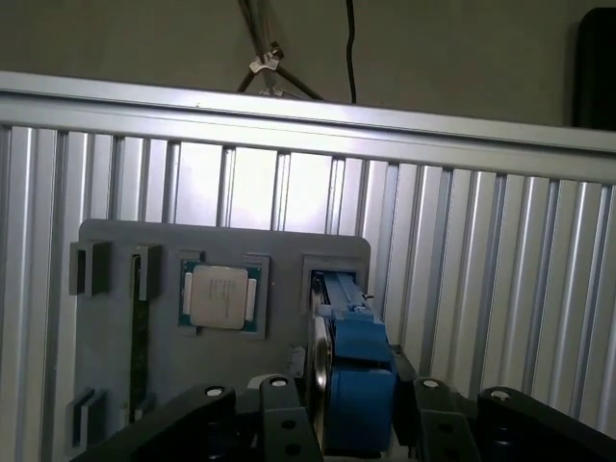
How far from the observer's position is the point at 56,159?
0.267 m

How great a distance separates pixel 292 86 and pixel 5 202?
74.8 cm

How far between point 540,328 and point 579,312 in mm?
32

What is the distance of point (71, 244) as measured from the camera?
0.800 feet

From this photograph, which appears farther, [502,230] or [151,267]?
[502,230]

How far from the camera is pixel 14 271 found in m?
0.273

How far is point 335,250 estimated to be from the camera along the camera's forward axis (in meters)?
0.267

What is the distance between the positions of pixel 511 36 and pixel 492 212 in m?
1.042

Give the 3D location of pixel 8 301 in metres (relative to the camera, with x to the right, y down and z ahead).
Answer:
(-0.220, 0.048, 0.275)

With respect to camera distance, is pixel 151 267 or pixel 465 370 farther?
pixel 465 370

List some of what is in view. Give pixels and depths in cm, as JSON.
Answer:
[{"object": "disk", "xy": [351, 337], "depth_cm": 12.7}]

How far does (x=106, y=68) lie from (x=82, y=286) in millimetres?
1024

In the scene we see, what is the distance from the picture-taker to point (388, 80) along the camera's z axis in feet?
3.455

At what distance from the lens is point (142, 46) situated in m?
1.038

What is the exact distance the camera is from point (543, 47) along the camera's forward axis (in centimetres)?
105.6

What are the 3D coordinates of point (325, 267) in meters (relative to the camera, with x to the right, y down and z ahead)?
(0.011, 0.021, 0.251)

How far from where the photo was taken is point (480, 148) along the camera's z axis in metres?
0.275
